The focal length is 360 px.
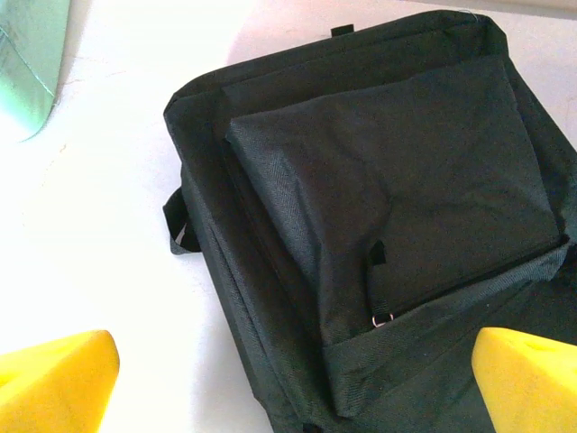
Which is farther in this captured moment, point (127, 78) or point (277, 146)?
point (127, 78)

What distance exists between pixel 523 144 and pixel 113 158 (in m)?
0.337

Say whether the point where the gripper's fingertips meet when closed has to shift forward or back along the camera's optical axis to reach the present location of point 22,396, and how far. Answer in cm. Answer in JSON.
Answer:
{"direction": "back", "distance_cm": 3.0}

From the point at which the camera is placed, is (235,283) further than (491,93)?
No

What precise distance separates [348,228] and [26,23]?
1.032 feet

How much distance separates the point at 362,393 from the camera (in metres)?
0.201

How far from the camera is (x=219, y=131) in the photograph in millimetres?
230

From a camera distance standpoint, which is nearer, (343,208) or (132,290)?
(343,208)

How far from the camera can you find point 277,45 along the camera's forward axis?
39.9cm

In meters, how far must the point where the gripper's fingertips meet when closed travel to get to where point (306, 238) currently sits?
0.115

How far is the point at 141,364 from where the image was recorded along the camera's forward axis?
27.3 centimetres

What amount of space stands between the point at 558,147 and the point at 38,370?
357mm

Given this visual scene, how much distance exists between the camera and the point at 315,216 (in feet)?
0.663

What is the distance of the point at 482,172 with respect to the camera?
0.247 metres

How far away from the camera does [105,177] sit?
0.316 meters

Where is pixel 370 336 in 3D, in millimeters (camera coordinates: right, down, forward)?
(44, 67, 195)

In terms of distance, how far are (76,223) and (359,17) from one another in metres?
0.391

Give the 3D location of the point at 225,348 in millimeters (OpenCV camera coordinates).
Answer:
(-52, 109, 287)

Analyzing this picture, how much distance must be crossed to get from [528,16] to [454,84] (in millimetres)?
354

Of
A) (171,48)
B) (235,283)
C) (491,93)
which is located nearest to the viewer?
(235,283)

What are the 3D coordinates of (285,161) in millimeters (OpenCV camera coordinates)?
(-2, -30, 201)

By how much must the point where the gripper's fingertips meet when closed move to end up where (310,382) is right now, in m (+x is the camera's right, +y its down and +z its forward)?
(0.010, 0.056, 0.098)

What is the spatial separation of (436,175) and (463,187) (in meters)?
0.021

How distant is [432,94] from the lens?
0.841ft

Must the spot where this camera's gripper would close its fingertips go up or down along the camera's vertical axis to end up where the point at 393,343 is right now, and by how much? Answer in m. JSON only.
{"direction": "down", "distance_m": 0.040}

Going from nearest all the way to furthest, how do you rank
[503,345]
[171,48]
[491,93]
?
[503,345] → [491,93] → [171,48]

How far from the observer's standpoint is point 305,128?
0.213 m
